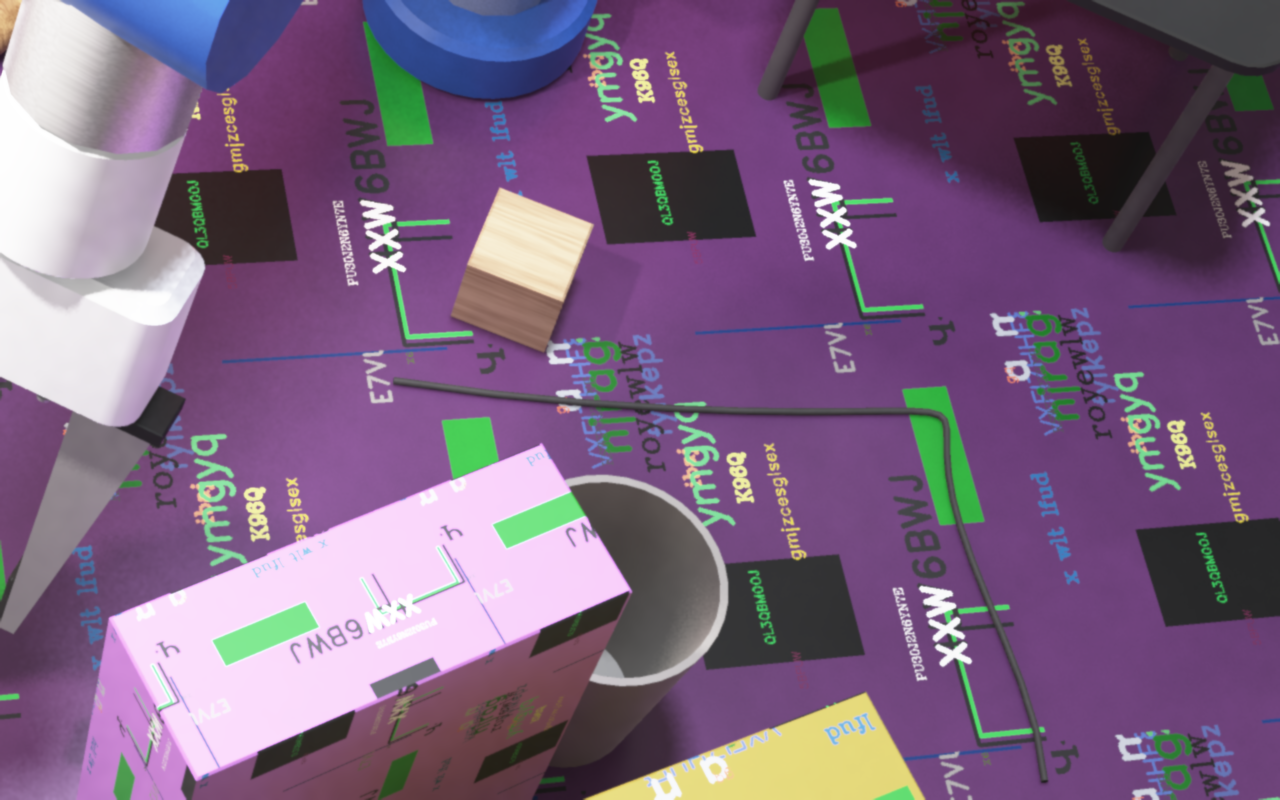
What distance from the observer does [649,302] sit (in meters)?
1.326

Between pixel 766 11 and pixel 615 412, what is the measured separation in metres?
0.232

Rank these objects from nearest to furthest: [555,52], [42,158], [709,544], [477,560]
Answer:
[42,158], [477,560], [709,544], [555,52]

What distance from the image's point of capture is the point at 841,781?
0.980 metres

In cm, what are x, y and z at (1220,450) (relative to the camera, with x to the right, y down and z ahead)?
(25.1, 2.2, 135.4)

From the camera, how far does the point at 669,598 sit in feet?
3.891

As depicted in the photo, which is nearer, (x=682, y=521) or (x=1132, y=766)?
(x=682, y=521)

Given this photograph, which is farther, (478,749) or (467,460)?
(467,460)

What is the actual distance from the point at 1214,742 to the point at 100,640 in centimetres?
45.0

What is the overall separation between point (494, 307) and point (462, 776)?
0.871ft

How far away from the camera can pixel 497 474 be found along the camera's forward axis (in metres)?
1.018

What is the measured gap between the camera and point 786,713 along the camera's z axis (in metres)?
1.241

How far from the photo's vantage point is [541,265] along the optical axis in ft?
4.176

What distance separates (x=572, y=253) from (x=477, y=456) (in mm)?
92

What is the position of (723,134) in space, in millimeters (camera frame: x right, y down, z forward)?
(37, -117, 1381)

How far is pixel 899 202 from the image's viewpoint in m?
1.383

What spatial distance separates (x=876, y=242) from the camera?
136.9 cm

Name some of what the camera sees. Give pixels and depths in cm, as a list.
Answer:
- block (521, 269): 127.0 cm
